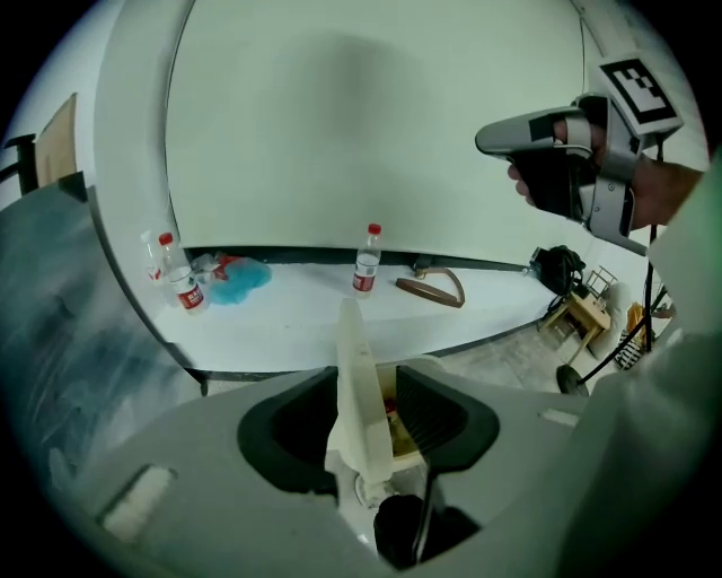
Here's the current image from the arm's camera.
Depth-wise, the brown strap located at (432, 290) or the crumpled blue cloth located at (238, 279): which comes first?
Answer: crumpled blue cloth
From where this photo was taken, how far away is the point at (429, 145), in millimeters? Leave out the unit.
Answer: 382
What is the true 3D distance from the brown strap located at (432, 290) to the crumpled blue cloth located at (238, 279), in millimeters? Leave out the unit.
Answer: 649
